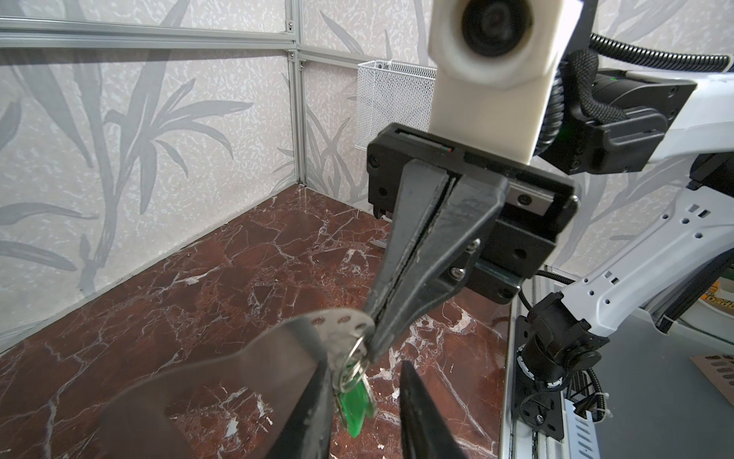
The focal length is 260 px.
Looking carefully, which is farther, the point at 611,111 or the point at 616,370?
the point at 616,370

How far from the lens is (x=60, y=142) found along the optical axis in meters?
0.410

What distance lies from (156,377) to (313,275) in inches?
11.63

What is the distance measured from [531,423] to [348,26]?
848 millimetres

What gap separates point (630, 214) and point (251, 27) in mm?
948

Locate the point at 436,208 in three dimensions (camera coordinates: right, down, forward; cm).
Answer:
(3.2, -0.8, 11.6)

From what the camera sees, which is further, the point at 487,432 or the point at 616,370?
the point at 616,370

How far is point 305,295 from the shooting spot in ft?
1.746

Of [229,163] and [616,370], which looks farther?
[229,163]

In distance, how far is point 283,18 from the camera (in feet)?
2.225

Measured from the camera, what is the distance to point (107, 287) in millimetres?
511

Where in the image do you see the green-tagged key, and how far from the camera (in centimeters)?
[356, 401], 10.3 centimeters

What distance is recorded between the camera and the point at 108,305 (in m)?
0.470

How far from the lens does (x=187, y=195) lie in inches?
24.20

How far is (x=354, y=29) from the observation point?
648mm

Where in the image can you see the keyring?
[341,322]

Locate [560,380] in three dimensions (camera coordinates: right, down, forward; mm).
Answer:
(324, 236, 427)

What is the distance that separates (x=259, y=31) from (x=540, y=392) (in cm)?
91.4

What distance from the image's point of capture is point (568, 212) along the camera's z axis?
0.372 feet
